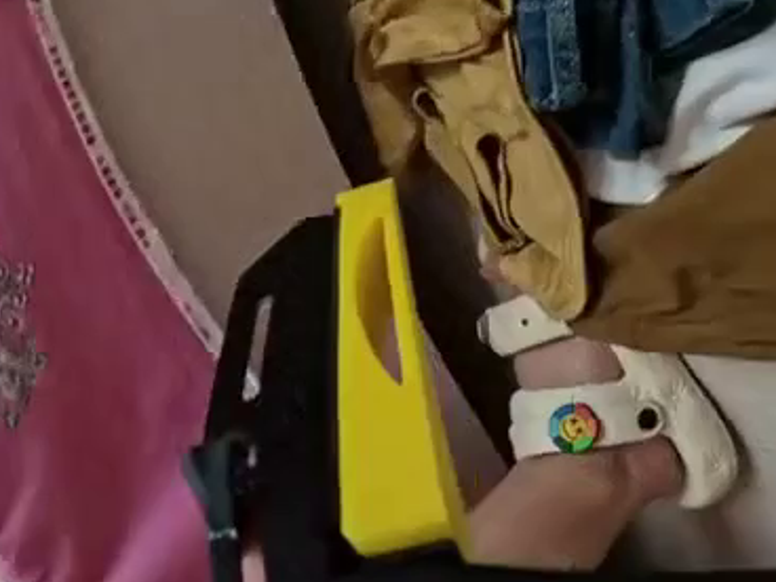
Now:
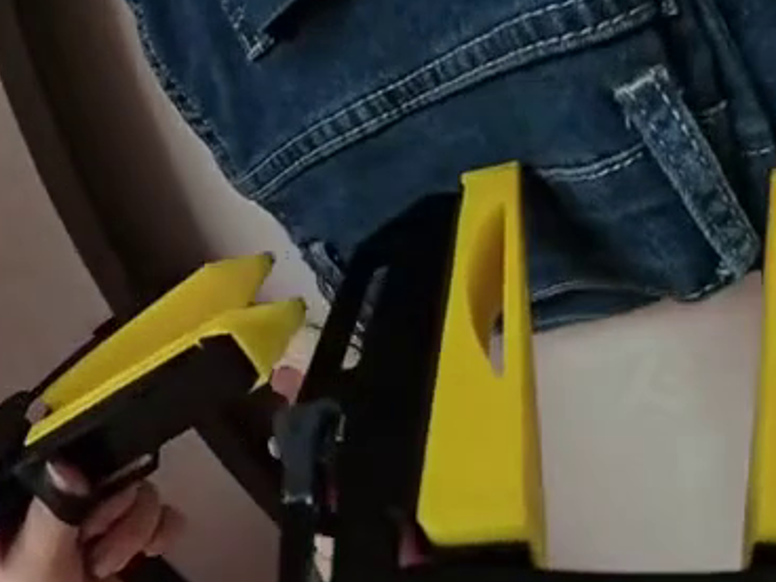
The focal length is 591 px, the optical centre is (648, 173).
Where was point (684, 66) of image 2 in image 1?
moved
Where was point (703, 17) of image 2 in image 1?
moved
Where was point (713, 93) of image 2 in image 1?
moved
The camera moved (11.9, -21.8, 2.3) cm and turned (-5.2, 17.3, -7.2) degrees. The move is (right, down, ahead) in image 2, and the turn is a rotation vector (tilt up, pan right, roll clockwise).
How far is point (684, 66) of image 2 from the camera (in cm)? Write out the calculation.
In image 1: it moved, so can't triangulate
Depth ≈ 12.9 cm
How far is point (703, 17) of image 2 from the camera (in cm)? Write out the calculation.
In image 1: it moved, so can't triangulate
Depth ≈ 12.8 cm
